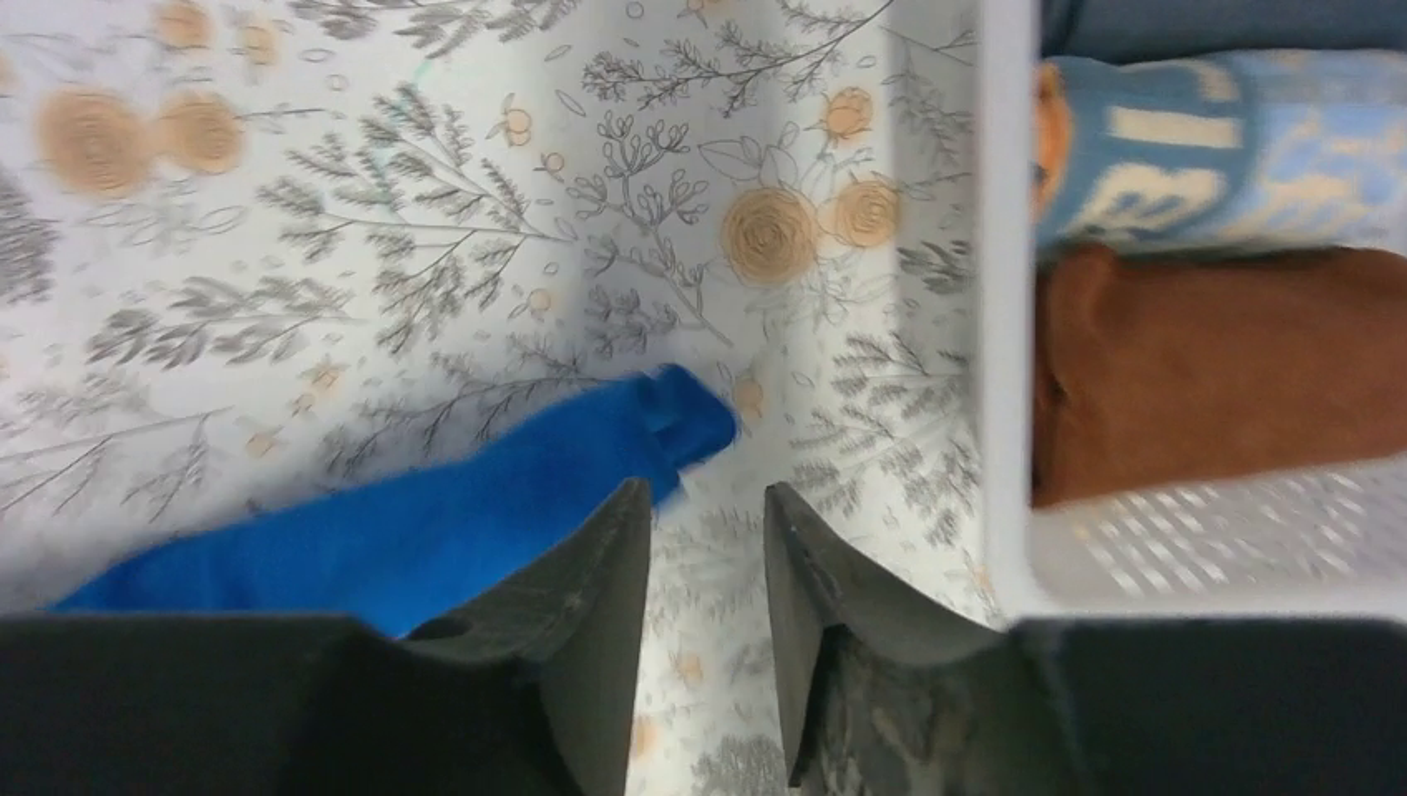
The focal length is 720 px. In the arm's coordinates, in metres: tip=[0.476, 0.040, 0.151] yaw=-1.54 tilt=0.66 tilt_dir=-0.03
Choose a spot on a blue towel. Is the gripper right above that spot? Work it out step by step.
Blue towel: at (384, 554)
Spot straight below the gripper: (692, 366)
Error right in the image: about -0.112 m
Error up in the image: about -0.057 m
Image right, in the arm's axes = (cos(yaw), sin(yaw)) = (cos(-1.54), sin(-1.54)) = (0.031, -1.000)
Image up, in the arm's axes = (-sin(yaw), cos(yaw)) = (1.000, 0.031)
Move = error right * image right + error up * image up = -0.112 * (0.031, -1.000) + (-0.057) * (1.000, 0.031) = (-0.060, 0.110) m
Goal = tip + move = (0.476, 0.040) + (-0.060, 0.110) = (0.416, 0.150) m
Distance to move = sqrt((-0.060)^2 + 0.110^2) = 0.125 m
Lined up (within 0.02 m)? 0.125 >= 0.02, so no
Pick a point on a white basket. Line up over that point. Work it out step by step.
White basket: at (1281, 543)
Spot straight below the gripper: (692, 366)
Error right in the image: about 0.200 m
Error up in the image: about -0.050 m
Image right, in the arm's axes = (cos(yaw), sin(yaw)) = (cos(-1.54), sin(-1.54)) = (0.031, -1.000)
Image up, in the arm's axes = (-sin(yaw), cos(yaw)) = (1.000, 0.031)
Move = error right * image right + error up * image up = 0.200 * (0.031, -1.000) + (-0.050) * (1.000, 0.031) = (-0.044, -0.202) m
Goal = tip + move = (0.476, 0.040) + (-0.044, -0.202) = (0.432, -0.162) m
Distance to move = sqrt((-0.044)^2 + (-0.202)^2) = 0.207 m
Lined up already (within 0.02 m)? 0.207 >= 0.02, so no
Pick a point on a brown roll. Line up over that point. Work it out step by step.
Brown roll: at (1223, 365)
Spot straight below the gripper: (692, 366)
Error right in the image: about 0.170 m
Error up in the image: about 0.012 m
Image right, in the arm's axes = (cos(yaw), sin(yaw)) = (cos(-1.54), sin(-1.54)) = (0.031, -1.000)
Image up, in the arm's axes = (-sin(yaw), cos(yaw)) = (1.000, 0.031)
Move = error right * image right + error up * image up = 0.170 * (0.031, -1.000) + 0.012 * (1.000, 0.031) = (0.017, -0.170) m
Goal = tip + move = (0.476, 0.040) + (0.017, -0.170) = (0.493, -0.130) m
Distance to move = sqrt(0.017^2 + (-0.170)^2) = 0.171 m
Lined up already (within 0.02 m)? 0.171 >= 0.02, so no
